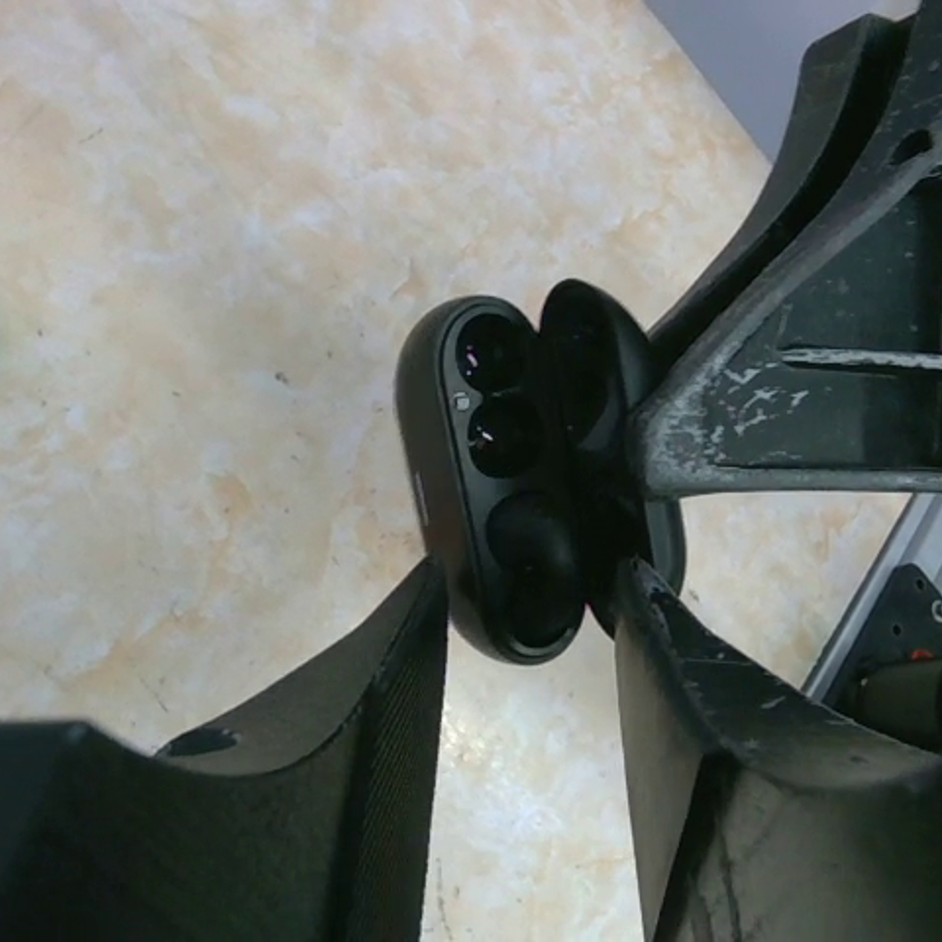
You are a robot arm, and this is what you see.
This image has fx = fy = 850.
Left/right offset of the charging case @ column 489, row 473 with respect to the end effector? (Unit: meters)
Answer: left by 0.008 metres
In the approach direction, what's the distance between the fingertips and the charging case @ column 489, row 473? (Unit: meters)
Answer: roughly 0.014 metres
